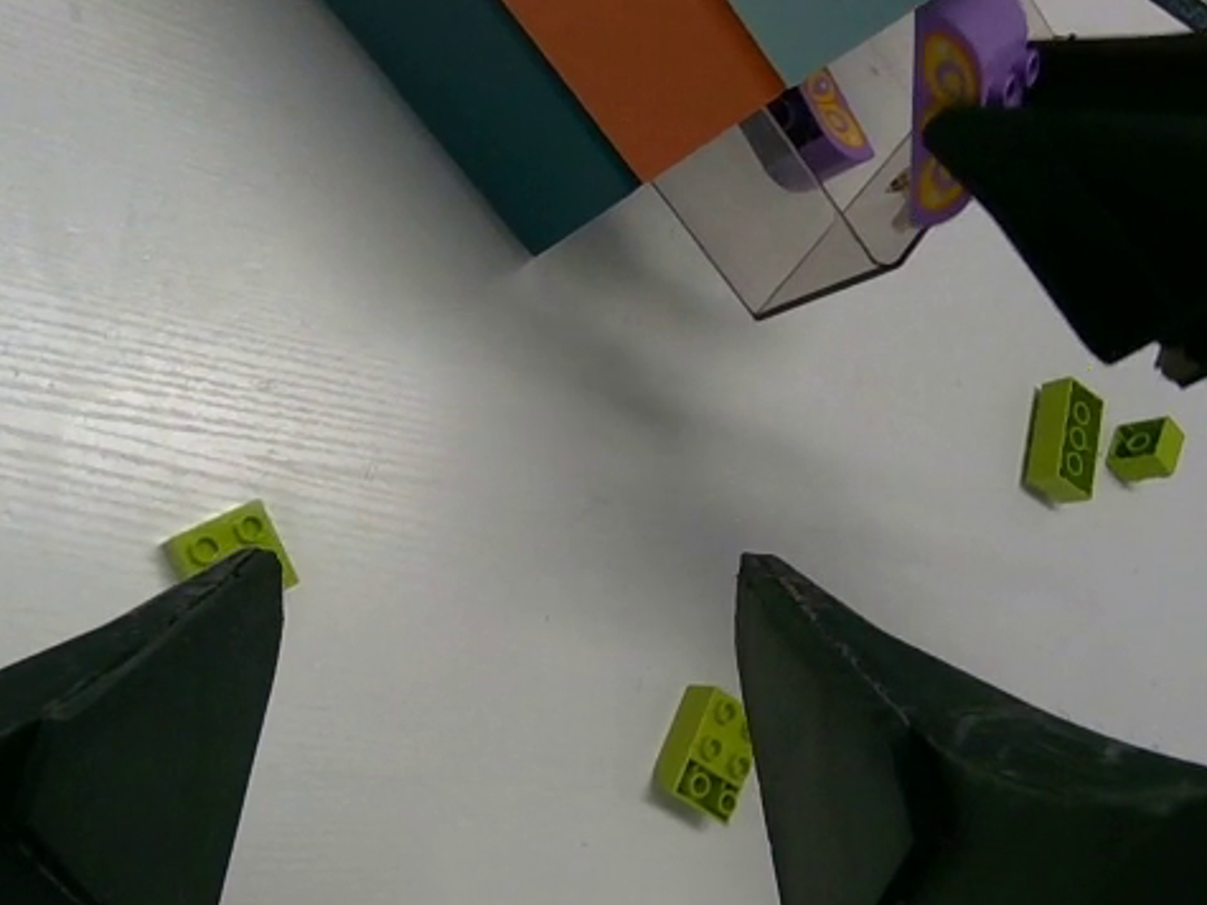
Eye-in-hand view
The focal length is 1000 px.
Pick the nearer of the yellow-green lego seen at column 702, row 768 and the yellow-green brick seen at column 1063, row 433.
The yellow-green lego is nearer the lens.
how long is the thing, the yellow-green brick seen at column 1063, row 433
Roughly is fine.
Maybe 7 cm.
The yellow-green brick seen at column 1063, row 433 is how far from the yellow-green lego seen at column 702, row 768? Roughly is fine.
Close to 30 cm.
